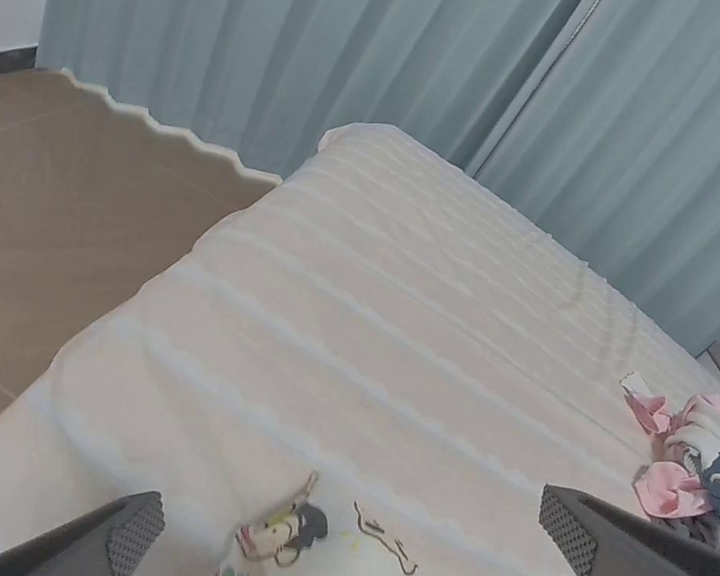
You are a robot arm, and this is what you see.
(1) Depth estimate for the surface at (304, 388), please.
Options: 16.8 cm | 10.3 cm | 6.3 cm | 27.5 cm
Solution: 27.5 cm
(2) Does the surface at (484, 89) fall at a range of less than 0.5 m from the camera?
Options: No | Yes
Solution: No
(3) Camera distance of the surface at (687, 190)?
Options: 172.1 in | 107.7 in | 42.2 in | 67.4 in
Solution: 42.2 in
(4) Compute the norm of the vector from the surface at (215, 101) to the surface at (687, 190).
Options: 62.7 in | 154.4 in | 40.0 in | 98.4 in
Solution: 62.7 in
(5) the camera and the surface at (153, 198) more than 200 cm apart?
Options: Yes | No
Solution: No
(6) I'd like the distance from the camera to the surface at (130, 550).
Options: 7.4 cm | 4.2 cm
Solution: 7.4 cm
